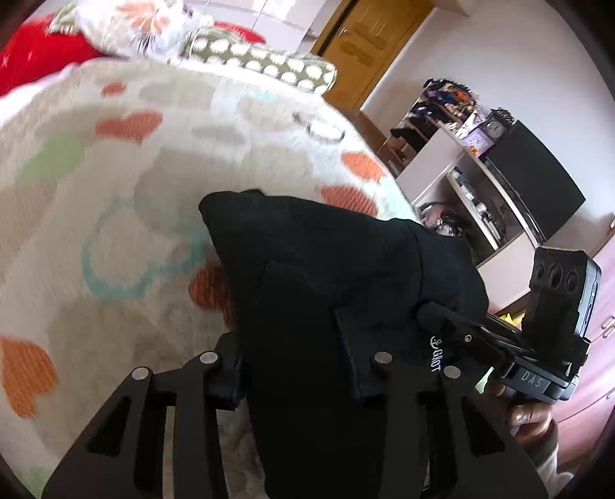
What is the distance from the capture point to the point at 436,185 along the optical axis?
1359 millimetres

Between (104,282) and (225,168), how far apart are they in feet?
0.539

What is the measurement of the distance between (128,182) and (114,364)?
0.153 meters

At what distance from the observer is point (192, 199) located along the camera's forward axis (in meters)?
0.191

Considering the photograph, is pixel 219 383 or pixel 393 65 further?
pixel 393 65

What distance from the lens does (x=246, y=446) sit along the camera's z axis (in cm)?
10.4

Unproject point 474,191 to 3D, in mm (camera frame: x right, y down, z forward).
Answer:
(1193, -401, 1221)

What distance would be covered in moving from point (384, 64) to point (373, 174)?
3045 millimetres

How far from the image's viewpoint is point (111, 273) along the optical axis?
12.6cm

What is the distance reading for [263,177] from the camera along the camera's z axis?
0.809 feet

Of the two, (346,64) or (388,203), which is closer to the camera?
(388,203)

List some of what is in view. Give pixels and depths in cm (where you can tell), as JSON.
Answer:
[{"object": "wooden door", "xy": [369, 42]}, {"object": "dotted pillow", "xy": [265, 65], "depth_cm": 47.0}, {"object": "white shelf", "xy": [461, 180], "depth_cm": 121.5}, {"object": "bed", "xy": [115, 173], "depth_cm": 16.7}, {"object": "black pants", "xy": [327, 276]}]

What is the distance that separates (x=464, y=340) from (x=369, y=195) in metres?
0.249

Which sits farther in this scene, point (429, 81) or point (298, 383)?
point (429, 81)

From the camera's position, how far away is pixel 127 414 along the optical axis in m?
0.044

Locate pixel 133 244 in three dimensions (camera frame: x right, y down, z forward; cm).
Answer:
(-11.9, -0.5, 14.4)

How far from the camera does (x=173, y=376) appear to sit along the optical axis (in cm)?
6.7

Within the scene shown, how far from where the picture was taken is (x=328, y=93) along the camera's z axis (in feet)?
7.926
